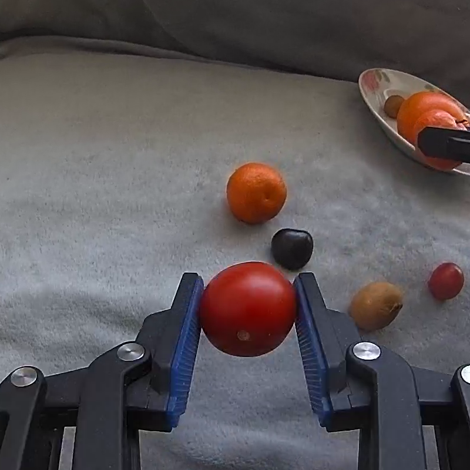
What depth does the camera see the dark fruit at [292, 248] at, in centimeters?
20.1 cm
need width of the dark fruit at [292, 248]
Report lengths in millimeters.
25 mm
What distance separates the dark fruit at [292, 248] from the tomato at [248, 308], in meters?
0.106 m
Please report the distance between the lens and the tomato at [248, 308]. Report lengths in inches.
3.9 in
